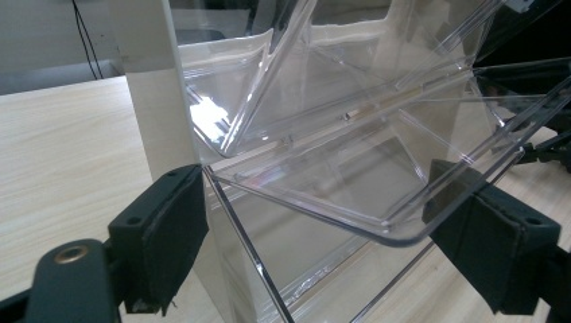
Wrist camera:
- The spot at (x=401, y=261) to the spot at (x=80, y=194), how far? Measure in centimeters. A rough figure will do. Leave out the unit.
= 29
- camera distance: the spot at (x=401, y=261) less than the spot at (x=193, y=178)?
= No.
- What's the straight distance from the spot at (x=193, y=178) over to the spot at (x=66, y=155)? Measure in centimeters. A rough figure will do. Leave out the unit.
= 28
- From where this photo was taken, how far away is the spot at (x=66, y=155)? Measure in centimeters. A rough figure will do. Leave out the unit.
= 29
- Is the spot at (x=144, y=207) further away from the camera than the spot at (x=27, y=244)?
= No.
- Is the distance from the camera to the spot at (x=80, y=194) smaller than the distance from the camera to the spot at (x=51, y=63)?
= Yes.
- What distance separates the spot at (x=144, y=207) from the spot at (x=27, y=244)? Measure in centimeters. A rough figure will do. Leave out the unit.
= 22
